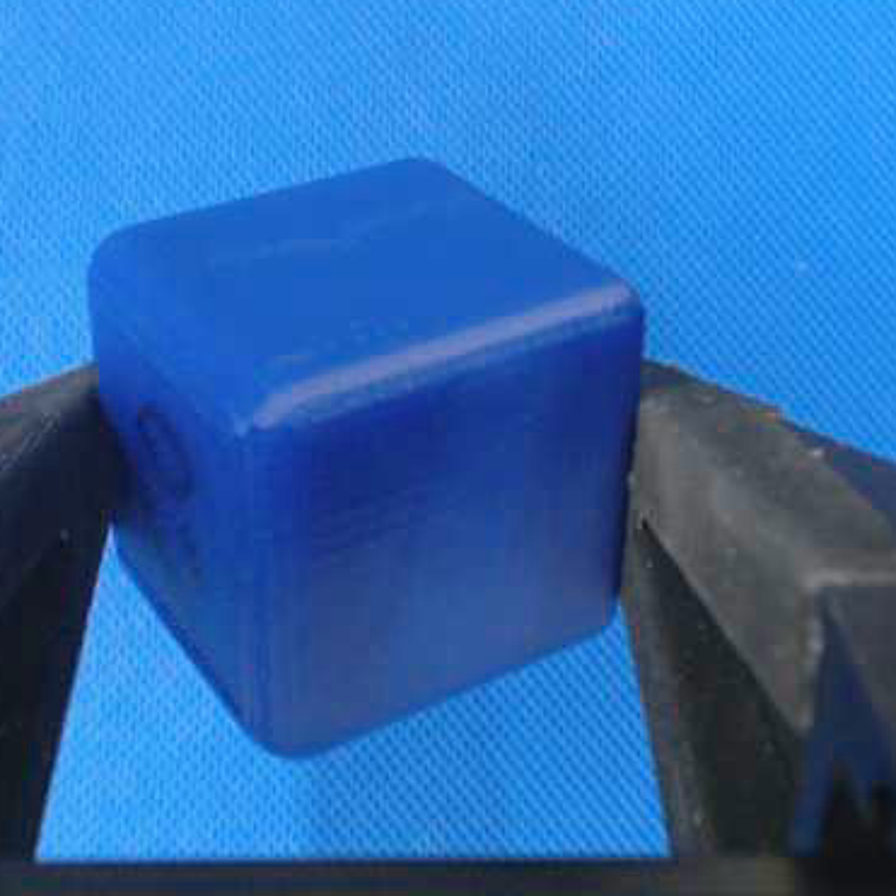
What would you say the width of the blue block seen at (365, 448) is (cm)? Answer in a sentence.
Edge to edge, the blue block seen at (365, 448) spans 4.9 cm.

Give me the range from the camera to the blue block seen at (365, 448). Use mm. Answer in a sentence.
Measured from the camera, the blue block seen at (365, 448) is 123 mm away.

